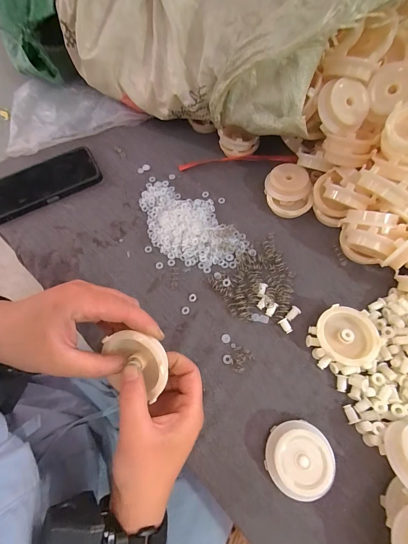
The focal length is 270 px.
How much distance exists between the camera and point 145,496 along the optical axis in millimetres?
189

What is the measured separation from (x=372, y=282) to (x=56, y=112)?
1.855 feet

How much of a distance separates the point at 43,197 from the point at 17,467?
0.332 m

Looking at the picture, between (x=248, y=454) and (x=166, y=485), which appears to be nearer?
(x=166, y=485)

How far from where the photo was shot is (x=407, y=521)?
20.0cm

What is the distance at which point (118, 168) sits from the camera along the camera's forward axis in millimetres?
417

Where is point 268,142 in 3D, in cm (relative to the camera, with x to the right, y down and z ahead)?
(9.7, -19.4, 41.2)

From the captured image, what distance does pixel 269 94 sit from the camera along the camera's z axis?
0.303m

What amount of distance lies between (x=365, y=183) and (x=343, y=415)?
0.768 ft

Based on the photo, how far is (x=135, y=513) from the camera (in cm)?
18.6

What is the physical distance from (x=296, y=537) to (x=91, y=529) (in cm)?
17.2

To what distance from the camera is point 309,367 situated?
0.283m

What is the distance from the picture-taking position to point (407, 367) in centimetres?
26.1

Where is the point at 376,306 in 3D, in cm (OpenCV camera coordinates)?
(18.9, 3.7, 30.0)

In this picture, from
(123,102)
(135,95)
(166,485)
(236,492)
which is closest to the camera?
(166,485)

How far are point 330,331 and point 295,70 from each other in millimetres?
274

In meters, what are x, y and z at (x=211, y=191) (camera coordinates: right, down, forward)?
(0.011, -0.115, 0.392)

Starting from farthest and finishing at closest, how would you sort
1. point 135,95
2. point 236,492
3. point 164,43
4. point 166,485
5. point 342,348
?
point 135,95, point 164,43, point 342,348, point 236,492, point 166,485

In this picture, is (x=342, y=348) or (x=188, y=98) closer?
(x=342, y=348)

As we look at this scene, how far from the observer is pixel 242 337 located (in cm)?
30.1

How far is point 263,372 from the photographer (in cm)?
28.3

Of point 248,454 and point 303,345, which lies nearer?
point 248,454

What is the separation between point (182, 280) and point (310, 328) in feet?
0.502
